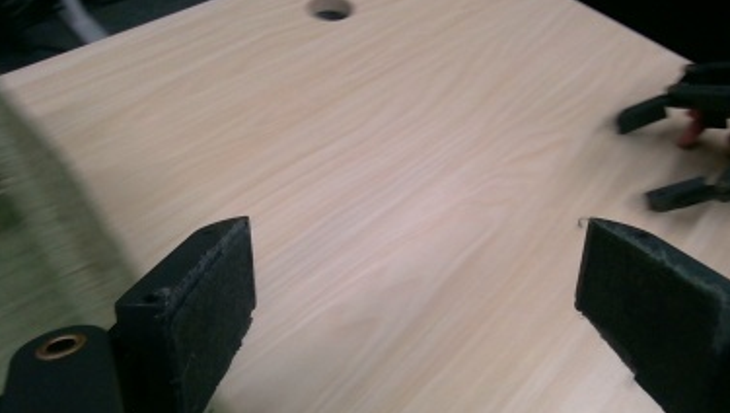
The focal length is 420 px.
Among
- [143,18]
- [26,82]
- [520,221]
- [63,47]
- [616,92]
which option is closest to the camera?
[520,221]

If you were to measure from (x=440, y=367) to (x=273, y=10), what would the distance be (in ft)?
1.271

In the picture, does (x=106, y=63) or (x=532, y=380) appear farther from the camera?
(x=106, y=63)

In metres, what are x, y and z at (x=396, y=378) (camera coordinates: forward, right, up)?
(0.244, 0.018, -0.101)

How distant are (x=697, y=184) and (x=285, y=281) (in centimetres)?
29.9

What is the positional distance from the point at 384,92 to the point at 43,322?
0.980 feet

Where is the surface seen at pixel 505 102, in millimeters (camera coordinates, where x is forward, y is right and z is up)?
(388, 130, 96)

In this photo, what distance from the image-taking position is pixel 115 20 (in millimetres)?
1544

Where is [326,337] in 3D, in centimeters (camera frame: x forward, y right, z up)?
(25.5, -2.3, -8.0)

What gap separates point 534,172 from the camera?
34.2 centimetres

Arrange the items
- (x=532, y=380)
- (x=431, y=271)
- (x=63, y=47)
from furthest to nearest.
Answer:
(x=63, y=47)
(x=431, y=271)
(x=532, y=380)

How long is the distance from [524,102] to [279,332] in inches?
11.72

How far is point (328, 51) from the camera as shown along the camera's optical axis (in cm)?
41.4

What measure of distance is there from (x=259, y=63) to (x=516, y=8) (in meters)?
0.300

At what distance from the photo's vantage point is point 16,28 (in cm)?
143.2

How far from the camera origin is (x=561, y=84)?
1.344 ft

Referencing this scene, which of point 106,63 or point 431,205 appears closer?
point 431,205

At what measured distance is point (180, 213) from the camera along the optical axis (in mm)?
299

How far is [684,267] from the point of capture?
0.069 metres

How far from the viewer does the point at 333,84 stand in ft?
1.267

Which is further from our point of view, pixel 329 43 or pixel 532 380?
pixel 329 43

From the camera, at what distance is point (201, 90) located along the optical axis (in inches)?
14.65
